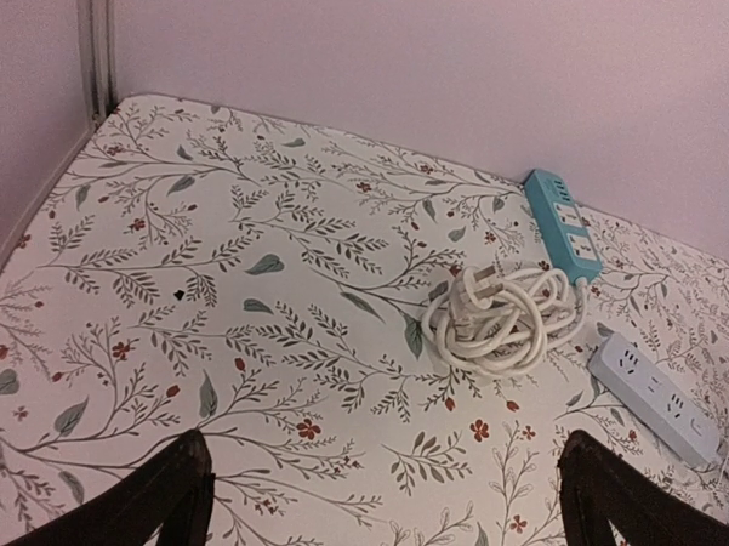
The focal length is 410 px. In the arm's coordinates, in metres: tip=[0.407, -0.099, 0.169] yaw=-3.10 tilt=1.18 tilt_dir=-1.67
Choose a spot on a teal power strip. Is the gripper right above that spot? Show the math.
Teal power strip: pixel (564, 233)
Spot straight below the gripper: (297, 511)
Gap right in the image ≈ 0.255 m
Gap up in the image ≈ 0.277 m
Image right, in the arm's axes = (cos(yaw), sin(yaw)) = (cos(-3.10), sin(-3.10)) = (-0.999, -0.042)
Image up, in the arm's axes = (-sin(yaw), cos(yaw)) = (0.042, -0.999)
Move = gap right · image right + gap up · image up = 0.255 · (-0.999, -0.042) + 0.277 · (0.042, -0.999) = (-0.243, -0.287) m
Goal = tip + move = (0.407, -0.099) + (-0.243, -0.287) = (0.164, -0.386) m
Distance to move = √((-0.243)² + (-0.287)²) = 0.376 m
Lined up (within 0.02 m)? 0.376 ≥ 0.02, so no
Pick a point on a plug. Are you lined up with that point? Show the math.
Plug: pixel (473, 290)
Spot straight below the gripper: (297, 511)
Gap right in the image ≈ 0.105 m
Gap up in the image ≈ 0.153 m
Image right, in the arm's axes = (cos(yaw), sin(yaw)) = (cos(-3.10), sin(-3.10)) = (-0.999, -0.042)
Image up, in the arm's axes = (-sin(yaw), cos(yaw)) = (0.042, -0.999)
Move = gap right · image right + gap up · image up = 0.105 · (-0.999, -0.042) + 0.153 · (0.042, -0.999) = (-0.098, -0.157) m
Goal = tip + move = (0.407, -0.099) + (-0.098, -0.157) = (0.309, -0.256) m
Distance to move = √((-0.098)² + (-0.157)²) = 0.185 m
Lined up (within 0.02 m)? 0.185 ≥ 0.02, so no
